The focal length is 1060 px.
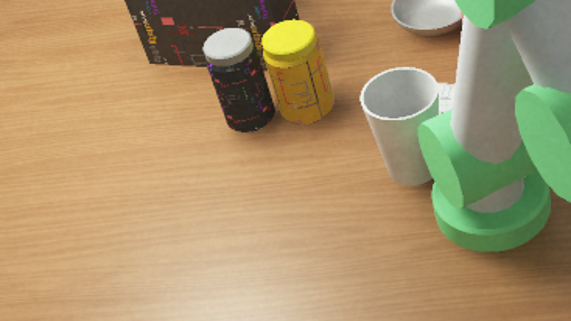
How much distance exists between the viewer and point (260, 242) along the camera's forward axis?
3.901 ft

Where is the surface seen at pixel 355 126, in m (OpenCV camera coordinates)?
(0.085, -0.040, 1.286)

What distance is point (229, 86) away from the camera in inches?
49.77

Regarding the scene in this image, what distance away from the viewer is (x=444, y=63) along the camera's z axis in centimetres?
133.2

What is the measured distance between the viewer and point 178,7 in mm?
1369

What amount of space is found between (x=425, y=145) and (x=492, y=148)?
10.0 centimetres

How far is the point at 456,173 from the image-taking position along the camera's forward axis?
1.025 metres

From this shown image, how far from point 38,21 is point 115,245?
505mm

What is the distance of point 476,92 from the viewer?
3.027 ft

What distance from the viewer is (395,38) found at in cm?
139.0

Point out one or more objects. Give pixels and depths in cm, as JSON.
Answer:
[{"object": "jar", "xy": [297, 72], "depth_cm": 124.5}]

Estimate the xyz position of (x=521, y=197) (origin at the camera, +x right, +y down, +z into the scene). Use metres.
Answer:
(0.247, 0.039, 1.099)

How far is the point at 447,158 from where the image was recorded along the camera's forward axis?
103.1cm
